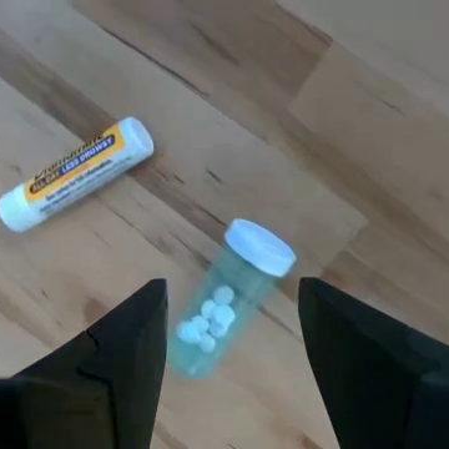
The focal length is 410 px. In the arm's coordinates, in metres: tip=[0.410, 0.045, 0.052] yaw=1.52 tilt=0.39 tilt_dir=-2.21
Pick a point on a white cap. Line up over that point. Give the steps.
White cap: pixel (252, 241)
Going straight down, the gripper lands at: (268, 257)
Gap right in the picture ≈ -0.006 m
Gap up in the picture ≈ 0.006 m
Picture right, in the arm's axes = (cos(yaw), sin(yaw)) = (cos(1.52), sin(1.52)) = (0.051, 0.999)
Picture up, in the arm's axes = (-sin(yaw), cos(yaw)) = (-0.999, 0.051)
Move = gap right × picture right + gap up × picture up = -0.006 × (0.051, 0.999) + 0.006 × (-0.999, 0.051) = (-0.006, -0.006) m
Goal = tip + move = (0.410, 0.045) + (-0.006, -0.006) = (0.404, 0.039) m
Distance to move = √((-0.006)² + (-0.006)²) = 0.008 m
Lined up already (within 0.02 m)? 0.008 < 0.02, so yes
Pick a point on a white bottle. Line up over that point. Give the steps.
White bottle: pixel (109, 155)
Going straight down, the gripper lands at: (268, 257)
Gap right in the picture ≈ -0.062 m
Gap up in the picture ≈ 0.038 m
Picture right, in the arm's axes = (cos(yaw), sin(yaw)) = (cos(1.52), sin(1.52)) = (0.051, 0.999)
Picture up, in the arm's axes = (-sin(yaw), cos(yaw)) = (-0.999, 0.051)
Move = gap right × picture right + gap up × picture up = -0.062 × (0.051, 0.999) + 0.038 × (-0.999, 0.051) = (-0.041, -0.060) m
Goal = tip + move = (0.410, 0.045) + (-0.041, -0.060) = (0.369, -0.015) m
Distance to move = √((-0.041)² + (-0.060)²) = 0.073 m
Lined up already (within 0.02 m)? 0.073 ≥ 0.02, so no
